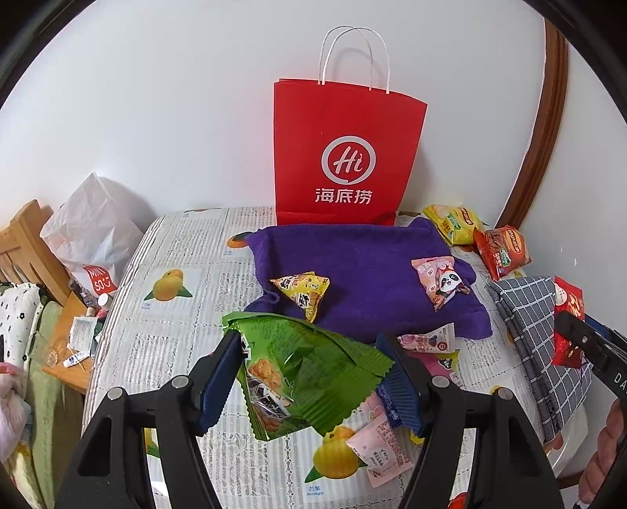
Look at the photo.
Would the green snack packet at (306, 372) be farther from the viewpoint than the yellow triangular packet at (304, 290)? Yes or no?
no
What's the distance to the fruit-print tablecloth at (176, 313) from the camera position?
30.9 centimeters
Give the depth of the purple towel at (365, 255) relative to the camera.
41.1 centimeters
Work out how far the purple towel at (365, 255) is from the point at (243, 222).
24.7 centimeters
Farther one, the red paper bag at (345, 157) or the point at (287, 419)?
the red paper bag at (345, 157)
